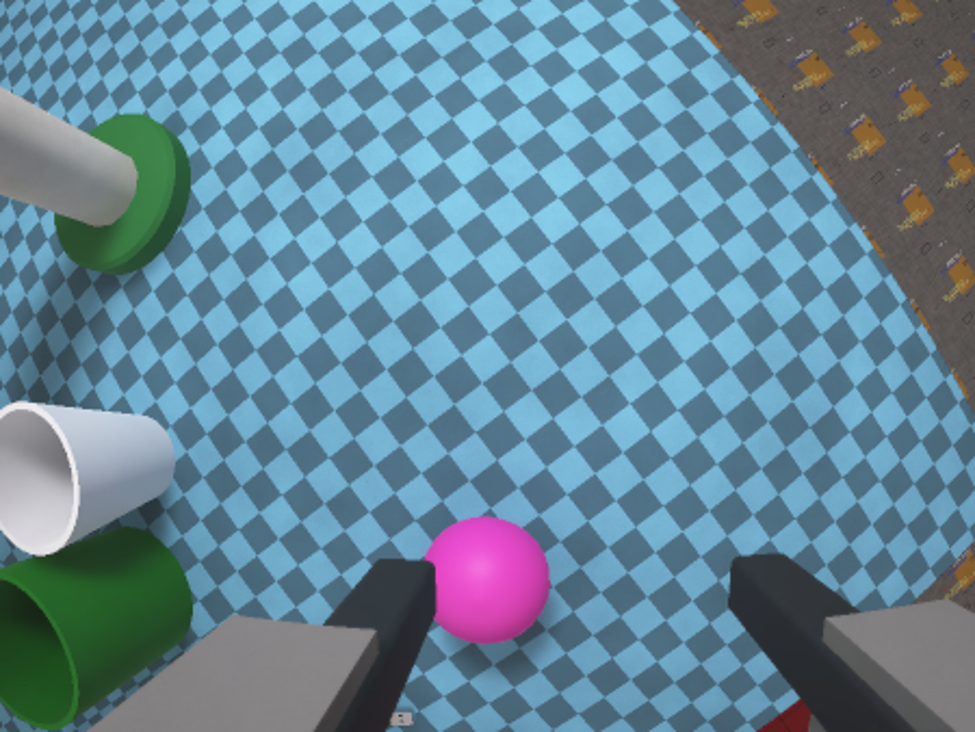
(1) State the gripper-frame displacement from the fingertips to the mug @ (94, 613). Measure in centimeters. Reply in plain English.
Solution: The move is 20.3 cm left, 5.8 cm down and 7.9 cm forward.
(2) What about the cup @ (42, 479), within 50 cm of the jaw tips? True or false?
Solution: True.
(3) what sideways move puts the gripper in line with the ball? Measure in centimeters. Reply in plain English.
Solution: Approximately 3.0 cm left.
(4) Estimate the left/right move needed to align the gripper with pixel (716, 421). Measure in centimeters. Reply in plain English.
Solution: Roughly 7.5 cm right for pixel (716, 421).
(5) How far forward, along the gripper's axis, is the ball from the tips of the jaws? Measure in centimeters. Reply in plain English.
Solution: About 10.5 cm.
